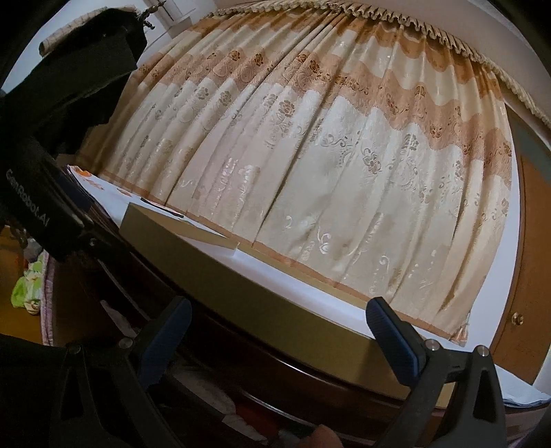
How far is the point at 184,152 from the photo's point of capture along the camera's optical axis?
812 mm

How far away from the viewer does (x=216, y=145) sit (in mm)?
816

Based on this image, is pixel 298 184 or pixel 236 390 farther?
pixel 298 184

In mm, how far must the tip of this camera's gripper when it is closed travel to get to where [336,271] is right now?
583

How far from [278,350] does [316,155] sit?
72.5 cm

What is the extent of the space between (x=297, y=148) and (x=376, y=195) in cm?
33.9

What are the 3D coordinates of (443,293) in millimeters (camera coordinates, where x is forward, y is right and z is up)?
(540, 568, -193)

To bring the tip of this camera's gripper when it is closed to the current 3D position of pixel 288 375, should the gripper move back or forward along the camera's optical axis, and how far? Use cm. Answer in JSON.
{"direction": "back", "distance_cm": 2.7}

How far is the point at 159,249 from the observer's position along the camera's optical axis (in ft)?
0.439

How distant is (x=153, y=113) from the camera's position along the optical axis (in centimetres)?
94.3

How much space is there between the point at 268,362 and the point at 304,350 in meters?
0.023

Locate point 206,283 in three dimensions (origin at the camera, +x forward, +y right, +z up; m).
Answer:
(0.120, -0.043, -0.028)

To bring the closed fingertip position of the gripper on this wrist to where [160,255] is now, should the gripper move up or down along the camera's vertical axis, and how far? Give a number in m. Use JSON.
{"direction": "up", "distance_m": 0.024}

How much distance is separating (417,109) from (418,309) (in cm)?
78.3

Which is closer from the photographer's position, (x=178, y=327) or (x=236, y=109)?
(x=178, y=327)

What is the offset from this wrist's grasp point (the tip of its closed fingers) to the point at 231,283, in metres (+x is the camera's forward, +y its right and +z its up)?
(-0.014, -0.027, 0.011)

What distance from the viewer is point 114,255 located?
4.01 inches

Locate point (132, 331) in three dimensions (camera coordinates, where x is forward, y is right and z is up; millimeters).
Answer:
(171, -157, -101)

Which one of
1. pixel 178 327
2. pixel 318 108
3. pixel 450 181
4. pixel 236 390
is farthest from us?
pixel 318 108

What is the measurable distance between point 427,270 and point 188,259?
71.5 cm

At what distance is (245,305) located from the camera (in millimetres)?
112

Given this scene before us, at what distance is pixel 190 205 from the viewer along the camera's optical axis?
32.90 inches

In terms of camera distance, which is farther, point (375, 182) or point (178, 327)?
point (375, 182)

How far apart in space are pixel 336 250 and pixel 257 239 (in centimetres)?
28.0

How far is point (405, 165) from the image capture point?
617 millimetres

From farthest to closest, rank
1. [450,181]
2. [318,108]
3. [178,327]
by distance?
1. [318,108]
2. [450,181]
3. [178,327]

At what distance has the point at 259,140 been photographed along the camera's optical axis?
77.1cm
